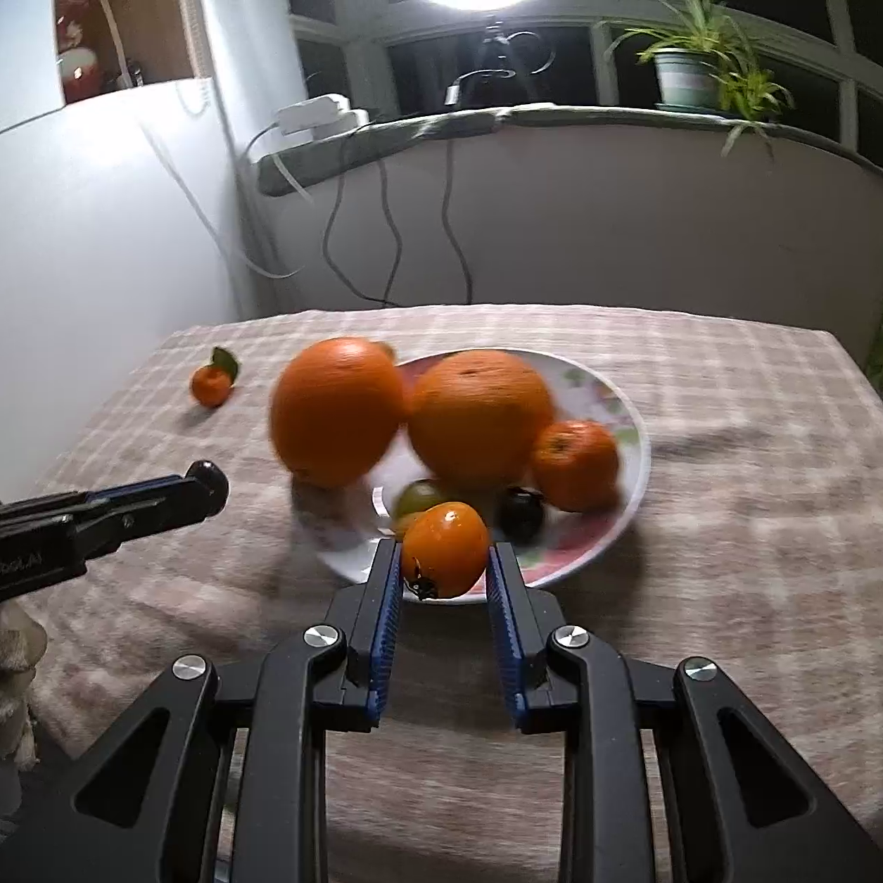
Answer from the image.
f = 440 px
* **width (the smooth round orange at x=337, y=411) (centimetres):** 7
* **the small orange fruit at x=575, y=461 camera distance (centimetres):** 17
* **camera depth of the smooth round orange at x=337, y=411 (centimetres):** 18
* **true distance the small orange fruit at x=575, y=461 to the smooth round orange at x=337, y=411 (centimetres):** 10
